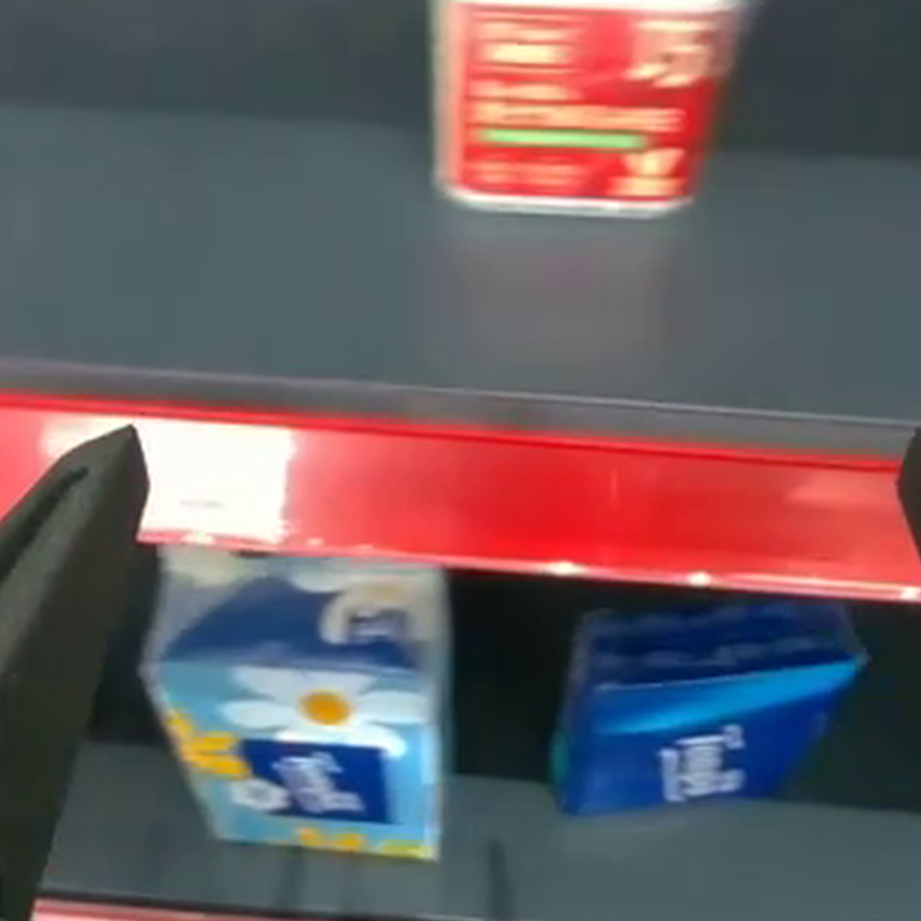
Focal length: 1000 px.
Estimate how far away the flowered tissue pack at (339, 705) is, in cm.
47.3
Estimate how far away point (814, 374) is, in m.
0.270
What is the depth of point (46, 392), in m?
0.274
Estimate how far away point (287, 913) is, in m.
0.576
